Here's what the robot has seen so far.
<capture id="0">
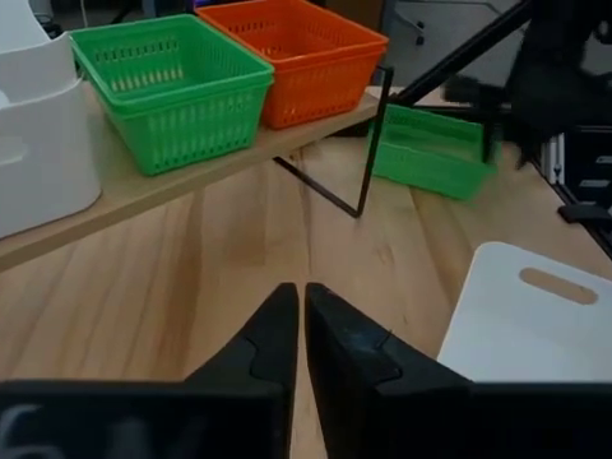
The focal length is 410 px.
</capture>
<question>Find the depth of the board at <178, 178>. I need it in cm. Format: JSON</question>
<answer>{"value_cm": 28.7}</answer>
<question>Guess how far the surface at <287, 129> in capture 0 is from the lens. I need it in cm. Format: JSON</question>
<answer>{"value_cm": 34.7}</answer>
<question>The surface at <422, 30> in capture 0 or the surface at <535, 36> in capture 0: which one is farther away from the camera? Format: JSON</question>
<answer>{"value": "surface at <422, 30> in capture 0"}</answer>
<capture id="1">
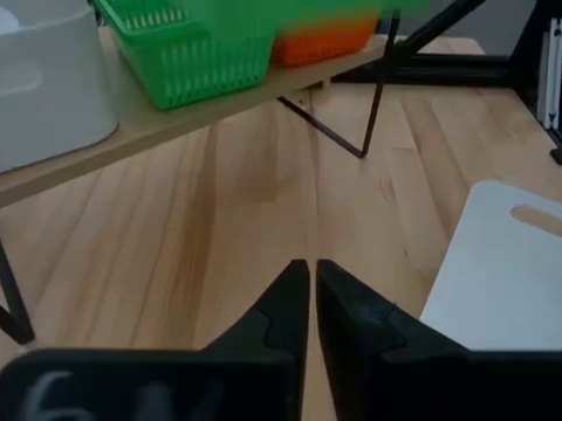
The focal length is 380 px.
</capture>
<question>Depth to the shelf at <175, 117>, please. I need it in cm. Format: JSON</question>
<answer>{"value_cm": 27.7}</answer>
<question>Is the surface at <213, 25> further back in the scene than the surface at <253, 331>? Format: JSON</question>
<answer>{"value": true}</answer>
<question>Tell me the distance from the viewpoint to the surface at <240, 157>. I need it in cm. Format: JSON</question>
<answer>{"value_cm": 47.6}</answer>
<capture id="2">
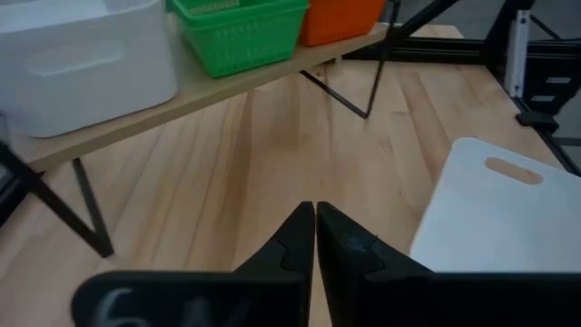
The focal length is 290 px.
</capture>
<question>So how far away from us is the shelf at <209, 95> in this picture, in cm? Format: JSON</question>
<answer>{"value_cm": 26.7}</answer>
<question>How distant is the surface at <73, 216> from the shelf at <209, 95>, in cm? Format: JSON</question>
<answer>{"value_cm": 16.1}</answer>
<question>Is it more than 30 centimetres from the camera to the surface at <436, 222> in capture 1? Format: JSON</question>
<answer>{"value": true}</answer>
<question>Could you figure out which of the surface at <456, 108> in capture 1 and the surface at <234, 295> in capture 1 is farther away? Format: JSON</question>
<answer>{"value": "surface at <456, 108> in capture 1"}</answer>
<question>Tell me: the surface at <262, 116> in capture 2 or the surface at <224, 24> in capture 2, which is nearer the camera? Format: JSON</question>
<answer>{"value": "surface at <224, 24> in capture 2"}</answer>
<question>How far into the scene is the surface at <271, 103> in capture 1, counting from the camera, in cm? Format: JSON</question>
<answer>{"value_cm": 56.0}</answer>
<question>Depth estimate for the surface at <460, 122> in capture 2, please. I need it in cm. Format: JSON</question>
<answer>{"value_cm": 47.9}</answer>
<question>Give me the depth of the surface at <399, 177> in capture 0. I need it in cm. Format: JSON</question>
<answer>{"value_cm": 55.7}</answer>
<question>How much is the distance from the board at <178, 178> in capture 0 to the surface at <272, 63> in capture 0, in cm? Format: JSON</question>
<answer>{"value_cm": 10.5}</answer>
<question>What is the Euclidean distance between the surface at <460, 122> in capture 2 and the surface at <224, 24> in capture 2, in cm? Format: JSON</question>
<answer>{"value_cm": 41.1}</answer>
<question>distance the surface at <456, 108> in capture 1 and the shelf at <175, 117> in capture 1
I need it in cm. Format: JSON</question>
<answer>{"value_cm": 45.8}</answer>
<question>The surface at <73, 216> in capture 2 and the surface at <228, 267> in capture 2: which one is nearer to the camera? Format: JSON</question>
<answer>{"value": "surface at <73, 216> in capture 2"}</answer>
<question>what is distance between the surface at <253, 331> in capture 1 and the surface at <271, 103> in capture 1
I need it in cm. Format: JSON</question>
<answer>{"value_cm": 52.7}</answer>
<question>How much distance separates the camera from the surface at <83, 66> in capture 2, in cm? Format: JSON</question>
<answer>{"value_cm": 19.7}</answer>
